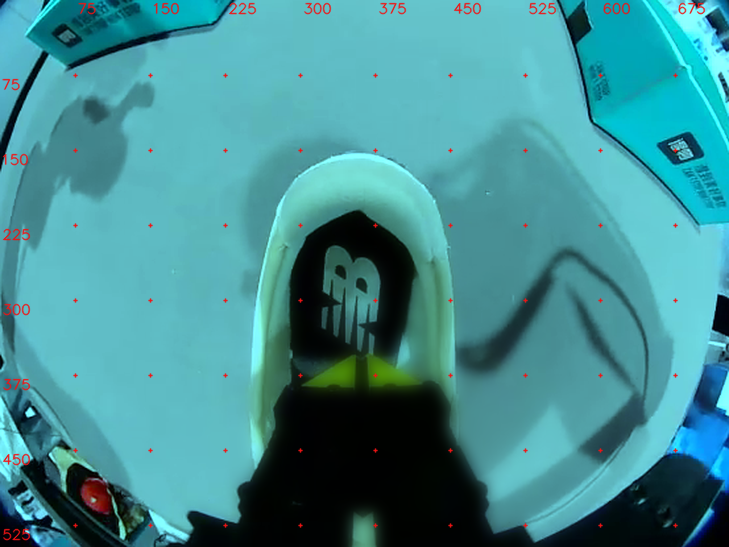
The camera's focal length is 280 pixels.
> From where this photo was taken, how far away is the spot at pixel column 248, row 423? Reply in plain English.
The depth of the spot at pixel column 248, row 423 is 18.8 centimetres.
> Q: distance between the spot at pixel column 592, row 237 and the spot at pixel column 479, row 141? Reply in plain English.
The distance from the spot at pixel column 592, row 237 to the spot at pixel column 479, row 141 is 13.9 centimetres.
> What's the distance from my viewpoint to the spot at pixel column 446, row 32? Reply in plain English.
The camera is separated from the spot at pixel column 446, row 32 by 17.6 centimetres.
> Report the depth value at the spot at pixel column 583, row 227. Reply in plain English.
The depth of the spot at pixel column 583, row 227 is 18.9 centimetres.
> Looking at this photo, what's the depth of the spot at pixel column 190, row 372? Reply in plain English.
The estimated depth of the spot at pixel column 190, row 372 from the camera is 18.3 centimetres.
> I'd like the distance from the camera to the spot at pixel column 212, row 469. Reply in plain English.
Measured from the camera, the spot at pixel column 212, row 469 is 18.9 centimetres away.
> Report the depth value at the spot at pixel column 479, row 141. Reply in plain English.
From the lens, the spot at pixel column 479, row 141 is about 18.2 centimetres away.
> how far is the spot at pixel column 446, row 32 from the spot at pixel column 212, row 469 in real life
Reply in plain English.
The actual distance between the spot at pixel column 212, row 469 and the spot at pixel column 446, row 32 is close to 46.4 centimetres.
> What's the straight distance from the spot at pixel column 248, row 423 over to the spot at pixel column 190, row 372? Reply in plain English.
Measured in 3D, the distance from the spot at pixel column 248, row 423 to the spot at pixel column 190, row 372 is 6.2 centimetres.
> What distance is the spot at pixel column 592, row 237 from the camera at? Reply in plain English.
The distance between the lens and the spot at pixel column 592, row 237 is 19.0 centimetres.
